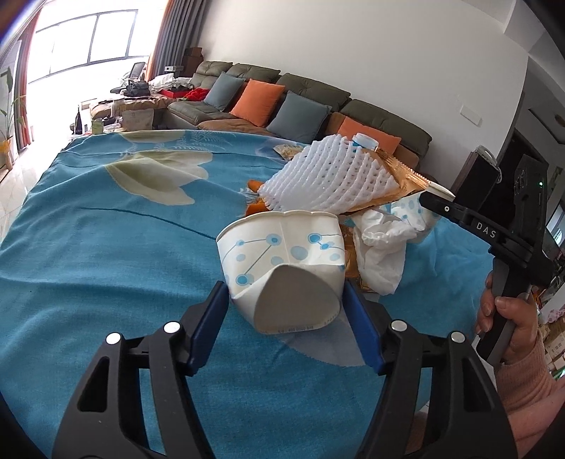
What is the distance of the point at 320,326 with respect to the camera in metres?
0.111

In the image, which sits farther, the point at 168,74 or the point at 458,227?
the point at 168,74

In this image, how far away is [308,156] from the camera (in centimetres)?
20.5

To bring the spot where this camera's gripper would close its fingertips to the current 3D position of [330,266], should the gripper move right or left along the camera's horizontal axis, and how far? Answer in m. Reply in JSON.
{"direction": "right", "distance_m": 0.024}

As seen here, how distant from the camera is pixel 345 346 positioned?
0.135 meters

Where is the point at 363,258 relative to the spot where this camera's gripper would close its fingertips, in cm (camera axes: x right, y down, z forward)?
(6.0, -1.1, 2.5)

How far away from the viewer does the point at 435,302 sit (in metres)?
0.194

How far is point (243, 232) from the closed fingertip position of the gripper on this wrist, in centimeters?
4.3

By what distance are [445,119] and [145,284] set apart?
188.8 centimetres

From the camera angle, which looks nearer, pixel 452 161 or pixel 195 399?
pixel 195 399

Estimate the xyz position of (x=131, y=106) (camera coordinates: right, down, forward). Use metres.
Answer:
(-1.486, -1.179, 1.467)

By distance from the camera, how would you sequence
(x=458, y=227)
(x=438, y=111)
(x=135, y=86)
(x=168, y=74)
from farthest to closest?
(x=168, y=74), (x=135, y=86), (x=438, y=111), (x=458, y=227)

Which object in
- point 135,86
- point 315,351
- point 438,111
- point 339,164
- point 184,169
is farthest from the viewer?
point 135,86

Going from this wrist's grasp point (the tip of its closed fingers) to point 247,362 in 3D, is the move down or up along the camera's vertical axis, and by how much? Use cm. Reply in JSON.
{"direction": "down", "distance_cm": 4.6}

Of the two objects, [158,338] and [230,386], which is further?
[230,386]

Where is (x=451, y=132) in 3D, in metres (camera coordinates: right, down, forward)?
(1.267, -0.726, 1.172)

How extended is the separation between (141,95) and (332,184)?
2844mm

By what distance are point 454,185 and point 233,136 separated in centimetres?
166.7

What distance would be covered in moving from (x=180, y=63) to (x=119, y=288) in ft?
12.594

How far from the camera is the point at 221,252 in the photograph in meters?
0.140

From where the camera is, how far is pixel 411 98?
125.6 cm

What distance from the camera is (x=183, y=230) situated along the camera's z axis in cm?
17.6

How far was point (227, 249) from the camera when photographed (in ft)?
0.451

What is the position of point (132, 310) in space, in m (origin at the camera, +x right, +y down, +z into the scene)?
(-0.097, 0.053, 0.107)

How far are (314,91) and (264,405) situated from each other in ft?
6.209

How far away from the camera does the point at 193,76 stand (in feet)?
7.245

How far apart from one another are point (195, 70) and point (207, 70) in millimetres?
665
